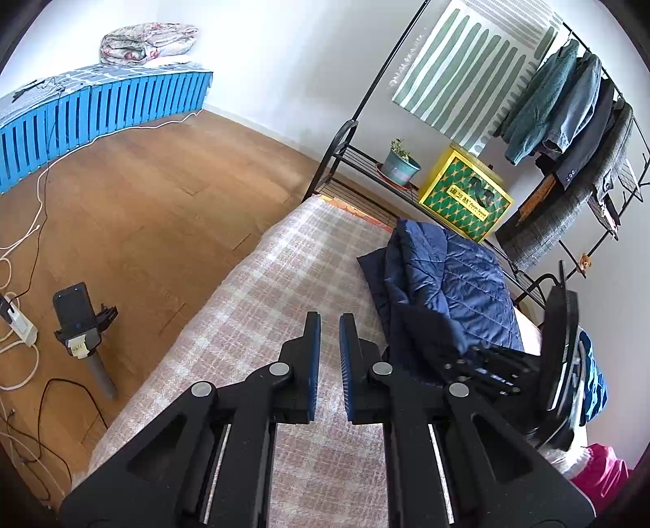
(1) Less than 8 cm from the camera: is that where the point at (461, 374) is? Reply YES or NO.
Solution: NO.
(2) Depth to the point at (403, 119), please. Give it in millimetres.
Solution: 1134 mm.
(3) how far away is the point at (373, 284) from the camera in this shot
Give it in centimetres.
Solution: 36.2 cm.
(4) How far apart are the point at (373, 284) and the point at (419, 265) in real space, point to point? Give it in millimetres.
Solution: 74 mm.
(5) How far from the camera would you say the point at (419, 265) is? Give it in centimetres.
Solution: 33.1 cm.
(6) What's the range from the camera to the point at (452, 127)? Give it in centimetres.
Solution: 77.2 cm.
